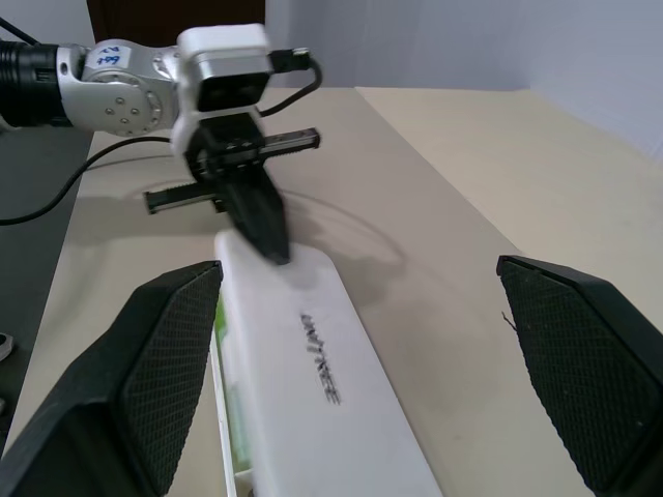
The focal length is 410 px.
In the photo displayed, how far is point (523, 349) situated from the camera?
0.091 m

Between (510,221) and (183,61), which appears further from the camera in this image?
(510,221)

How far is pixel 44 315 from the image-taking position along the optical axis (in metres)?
0.260

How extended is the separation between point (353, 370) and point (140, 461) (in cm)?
18.9

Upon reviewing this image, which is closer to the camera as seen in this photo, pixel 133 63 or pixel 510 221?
pixel 133 63

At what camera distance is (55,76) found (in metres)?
0.280

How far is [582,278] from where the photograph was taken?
0.078 meters

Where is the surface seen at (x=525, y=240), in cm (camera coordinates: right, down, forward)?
(19.0, -0.8, 38.9)

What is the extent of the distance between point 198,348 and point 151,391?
0.021 metres

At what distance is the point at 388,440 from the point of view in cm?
20.9

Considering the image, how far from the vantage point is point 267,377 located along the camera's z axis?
0.227 metres

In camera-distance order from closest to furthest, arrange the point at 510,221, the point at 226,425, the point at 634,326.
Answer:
the point at 634,326, the point at 226,425, the point at 510,221

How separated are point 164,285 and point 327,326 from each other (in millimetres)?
192

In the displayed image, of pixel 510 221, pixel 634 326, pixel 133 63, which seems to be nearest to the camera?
pixel 634 326

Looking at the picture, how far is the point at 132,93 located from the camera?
284 millimetres

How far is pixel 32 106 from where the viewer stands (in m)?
0.288

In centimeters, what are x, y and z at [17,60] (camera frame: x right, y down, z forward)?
(-21.2, -13.0, 27.8)

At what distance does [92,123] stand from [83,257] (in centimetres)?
9.9

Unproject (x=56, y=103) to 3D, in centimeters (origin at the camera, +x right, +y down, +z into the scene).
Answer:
(-19.2, -10.4, 28.8)

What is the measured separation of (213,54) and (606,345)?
0.741 ft

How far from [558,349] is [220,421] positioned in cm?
18.5

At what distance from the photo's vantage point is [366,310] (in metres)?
0.284

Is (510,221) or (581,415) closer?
(581,415)
